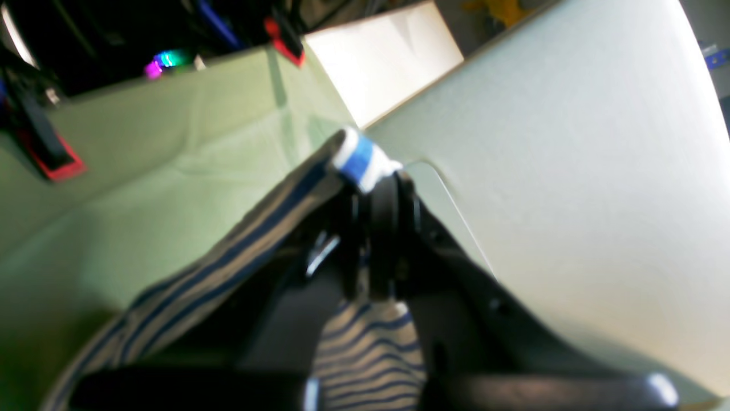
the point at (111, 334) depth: 27 cm.
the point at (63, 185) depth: 28 cm.
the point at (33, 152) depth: 27 cm.
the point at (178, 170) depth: 35 cm.
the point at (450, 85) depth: 47 cm.
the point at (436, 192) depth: 58 cm.
